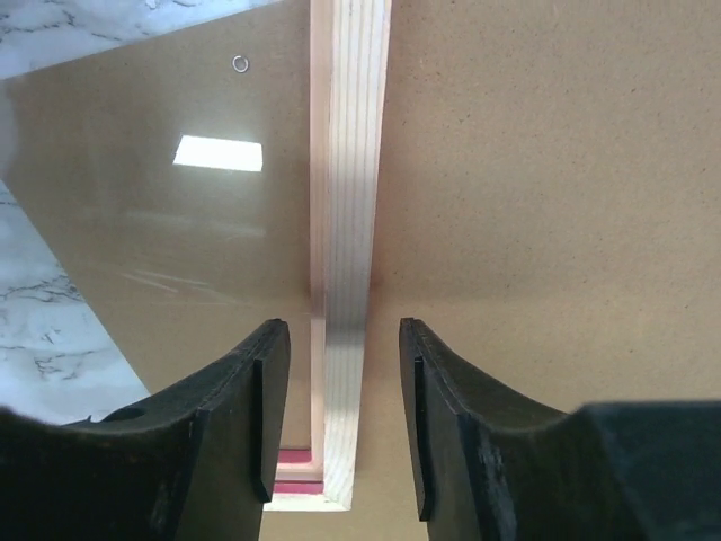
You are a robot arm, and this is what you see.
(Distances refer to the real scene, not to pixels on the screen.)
**Compute the norm of the vector from the spot at pixel x=462, y=17 to the spot at pixel x=44, y=148.**
13.6 cm

**Compute the norm of the vector from the spot at pixel x=414, y=234 to the spot at pixel x=205, y=198.**
7.3 cm

**Compute the norm of the vector from the spot at pixel x=19, y=389 to the spot at pixel x=60, y=381.**
2.0 cm

**For my depth test, please say which of the spot at pixel x=60, y=381 and the spot at pixel x=414, y=234 is the farther object.**
The spot at pixel x=60, y=381

**Compare the depth of the spot at pixel x=19, y=389 and the spot at pixel x=205, y=198. Which is farther?**
The spot at pixel x=19, y=389

